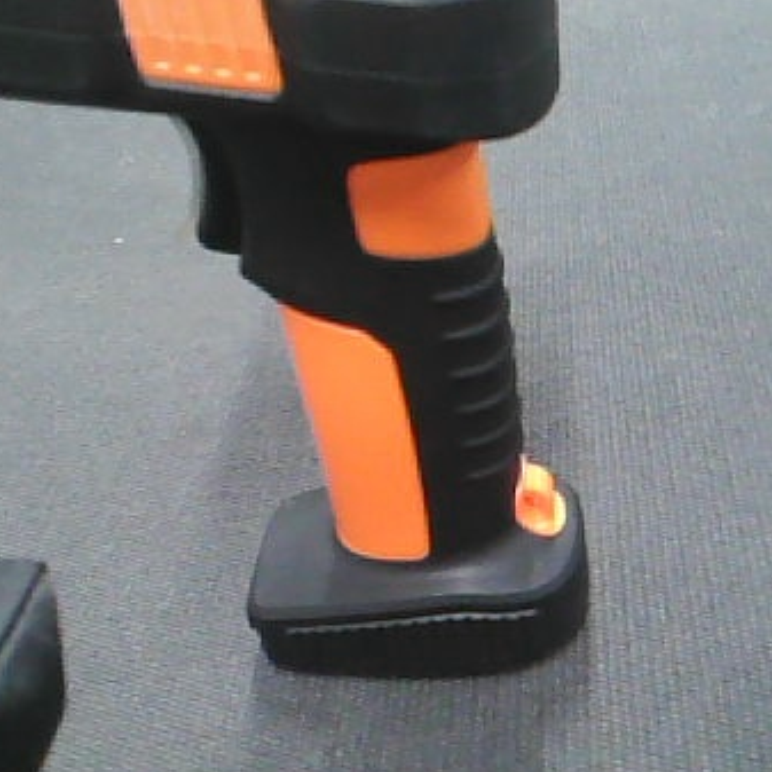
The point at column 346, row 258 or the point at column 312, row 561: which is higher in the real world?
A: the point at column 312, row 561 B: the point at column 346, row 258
B: the point at column 346, row 258
